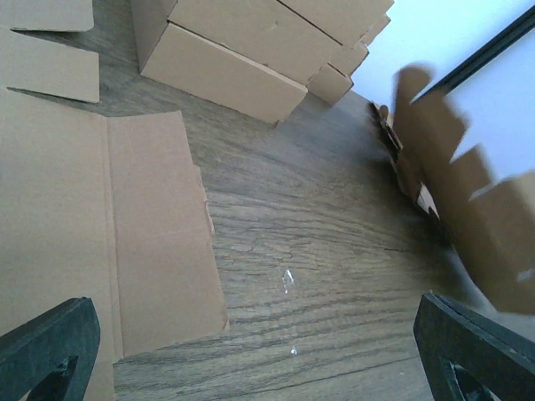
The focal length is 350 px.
1. Say how far the tool tip is from the box at 342,5. Reply in plain English.
Distance from the fingertips to the box at 342,5: 0.320 m.
